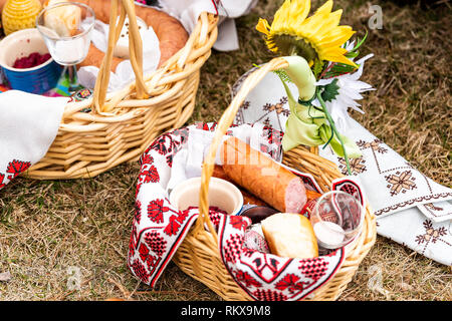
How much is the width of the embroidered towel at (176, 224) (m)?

Around 0.296 m.

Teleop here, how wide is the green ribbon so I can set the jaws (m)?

Around 0.077 m.

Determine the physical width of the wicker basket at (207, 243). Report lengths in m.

Around 0.345 m.

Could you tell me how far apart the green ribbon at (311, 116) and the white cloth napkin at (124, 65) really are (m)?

Around 0.395 m.

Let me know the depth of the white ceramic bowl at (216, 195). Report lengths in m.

Around 1.237 m.

